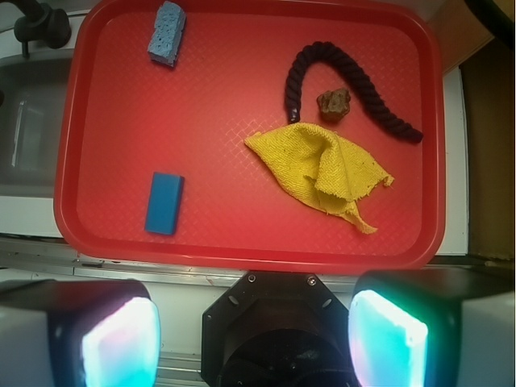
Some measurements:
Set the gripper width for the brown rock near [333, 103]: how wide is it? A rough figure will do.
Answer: 31 millimetres
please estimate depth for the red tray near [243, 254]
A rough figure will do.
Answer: 272 millimetres
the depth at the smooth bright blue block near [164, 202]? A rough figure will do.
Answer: 270 millimetres
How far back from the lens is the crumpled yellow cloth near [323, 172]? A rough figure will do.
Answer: 256 millimetres
